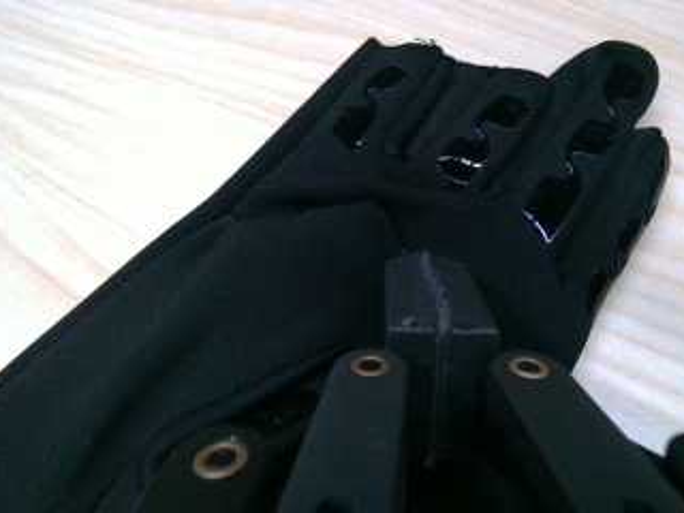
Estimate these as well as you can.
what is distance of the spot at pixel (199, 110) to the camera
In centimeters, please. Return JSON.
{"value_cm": 15.1}
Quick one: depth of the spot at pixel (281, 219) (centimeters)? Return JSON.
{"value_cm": 10.5}
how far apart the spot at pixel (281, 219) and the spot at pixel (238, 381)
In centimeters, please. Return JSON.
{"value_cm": 3.6}
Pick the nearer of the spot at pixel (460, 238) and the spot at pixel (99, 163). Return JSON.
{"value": "spot at pixel (460, 238)"}
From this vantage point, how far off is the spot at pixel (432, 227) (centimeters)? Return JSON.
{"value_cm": 10.5}
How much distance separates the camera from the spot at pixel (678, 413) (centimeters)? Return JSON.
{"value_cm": 10.2}
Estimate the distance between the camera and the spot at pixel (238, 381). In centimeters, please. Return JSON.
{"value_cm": 8.9}
